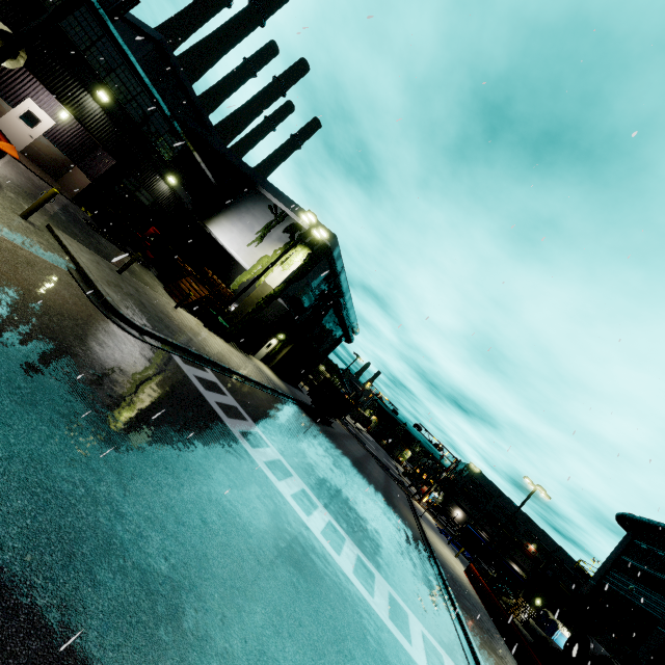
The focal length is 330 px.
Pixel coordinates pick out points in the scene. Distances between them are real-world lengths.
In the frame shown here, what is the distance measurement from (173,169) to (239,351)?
43.5ft

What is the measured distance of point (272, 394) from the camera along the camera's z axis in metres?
23.2

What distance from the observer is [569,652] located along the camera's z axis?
1883 centimetres

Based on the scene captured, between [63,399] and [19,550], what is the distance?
288cm

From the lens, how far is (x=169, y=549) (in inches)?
193

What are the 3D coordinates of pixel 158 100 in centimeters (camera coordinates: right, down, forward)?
(-1001, -1336, 1912)

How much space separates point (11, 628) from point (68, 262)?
10.9 m

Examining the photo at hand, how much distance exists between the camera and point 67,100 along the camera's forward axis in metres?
16.5

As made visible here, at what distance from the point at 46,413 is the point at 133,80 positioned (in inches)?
812

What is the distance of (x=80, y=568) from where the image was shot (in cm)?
367

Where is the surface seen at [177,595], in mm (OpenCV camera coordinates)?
(-2048, 3472, 4383)

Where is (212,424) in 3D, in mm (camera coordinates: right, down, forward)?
(-3635, 2785, 10070)

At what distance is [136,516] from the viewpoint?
192 inches

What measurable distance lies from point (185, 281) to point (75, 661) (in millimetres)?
20751

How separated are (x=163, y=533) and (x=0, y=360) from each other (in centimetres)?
370

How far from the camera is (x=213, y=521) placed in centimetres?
630

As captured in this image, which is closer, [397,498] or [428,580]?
[428,580]

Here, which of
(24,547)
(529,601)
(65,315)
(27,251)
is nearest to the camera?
(24,547)

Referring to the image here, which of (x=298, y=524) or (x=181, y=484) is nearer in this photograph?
(x=181, y=484)

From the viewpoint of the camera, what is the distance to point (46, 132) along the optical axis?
59.8 feet

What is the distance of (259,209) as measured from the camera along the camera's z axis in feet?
85.9

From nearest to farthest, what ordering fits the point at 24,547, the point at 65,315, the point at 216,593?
the point at 24,547 < the point at 216,593 < the point at 65,315

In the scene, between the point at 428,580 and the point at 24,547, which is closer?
the point at 24,547
